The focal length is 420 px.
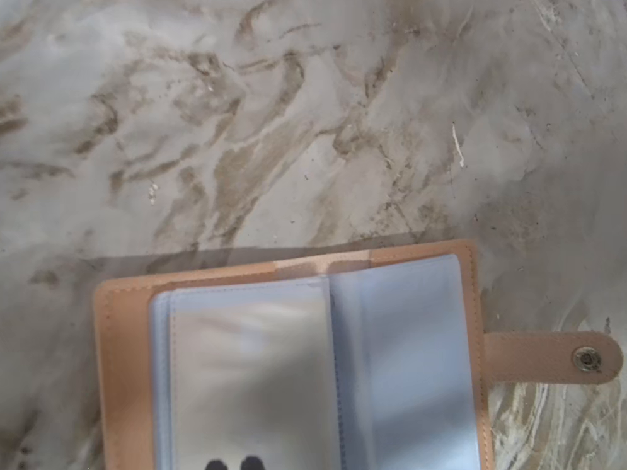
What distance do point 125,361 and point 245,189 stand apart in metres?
0.066

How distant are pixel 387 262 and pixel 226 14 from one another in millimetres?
104

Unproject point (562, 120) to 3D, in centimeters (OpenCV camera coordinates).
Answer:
(13.2, -5.8, 26.6)

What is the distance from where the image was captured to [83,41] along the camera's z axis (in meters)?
0.118

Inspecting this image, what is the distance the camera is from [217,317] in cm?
12.4

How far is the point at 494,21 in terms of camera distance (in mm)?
236

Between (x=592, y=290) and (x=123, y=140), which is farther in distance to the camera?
(x=592, y=290)

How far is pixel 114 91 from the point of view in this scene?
122 mm

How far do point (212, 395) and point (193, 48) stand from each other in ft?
0.345

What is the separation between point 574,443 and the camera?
25.0cm

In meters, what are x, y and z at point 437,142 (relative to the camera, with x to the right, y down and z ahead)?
(0.052, -0.038, 0.205)

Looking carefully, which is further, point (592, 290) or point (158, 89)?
point (592, 290)

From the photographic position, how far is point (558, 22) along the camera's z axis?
0.888 ft

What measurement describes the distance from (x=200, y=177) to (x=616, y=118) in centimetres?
27.5

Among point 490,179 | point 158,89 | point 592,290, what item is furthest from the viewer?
point 592,290

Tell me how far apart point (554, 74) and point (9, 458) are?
0.979 ft

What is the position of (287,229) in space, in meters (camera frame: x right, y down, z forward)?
(-0.011, -0.001, 0.155)

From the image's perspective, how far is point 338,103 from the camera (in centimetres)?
17.4

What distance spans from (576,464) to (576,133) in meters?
0.167

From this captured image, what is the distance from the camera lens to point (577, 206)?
0.878ft

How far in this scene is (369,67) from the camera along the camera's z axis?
0.607ft

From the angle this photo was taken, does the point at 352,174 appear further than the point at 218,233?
Yes

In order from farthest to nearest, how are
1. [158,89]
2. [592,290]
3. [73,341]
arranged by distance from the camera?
1. [592,290]
2. [158,89]
3. [73,341]
